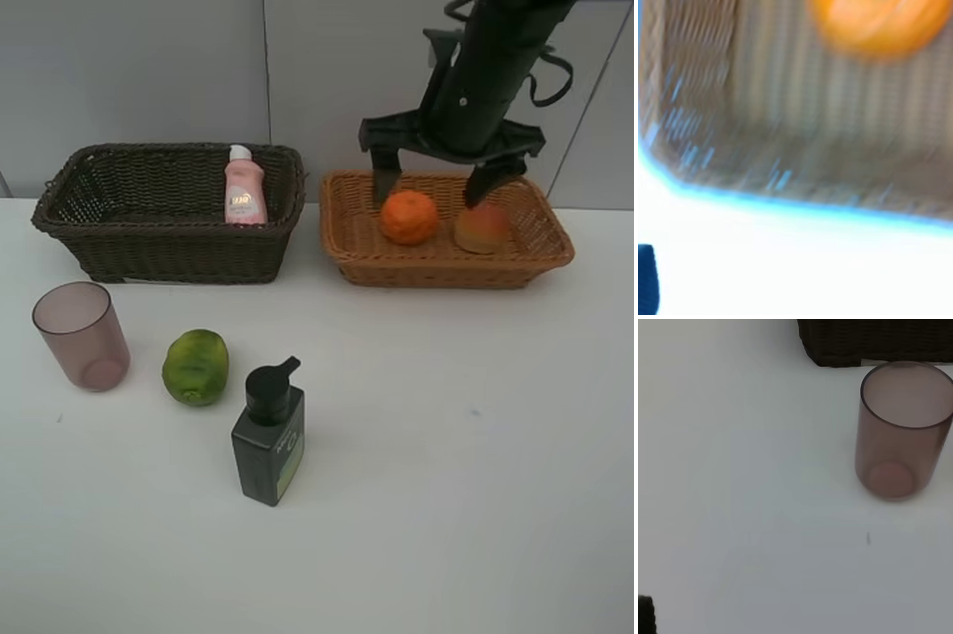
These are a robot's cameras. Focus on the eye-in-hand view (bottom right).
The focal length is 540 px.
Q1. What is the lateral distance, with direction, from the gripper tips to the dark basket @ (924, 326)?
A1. Right by 10.6 cm.

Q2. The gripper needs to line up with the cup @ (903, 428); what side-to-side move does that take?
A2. Right by 6.3 cm.

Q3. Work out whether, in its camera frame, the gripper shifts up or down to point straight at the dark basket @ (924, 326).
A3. Up.

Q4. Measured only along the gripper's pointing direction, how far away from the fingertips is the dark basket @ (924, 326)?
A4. Approximately 39.7 cm.

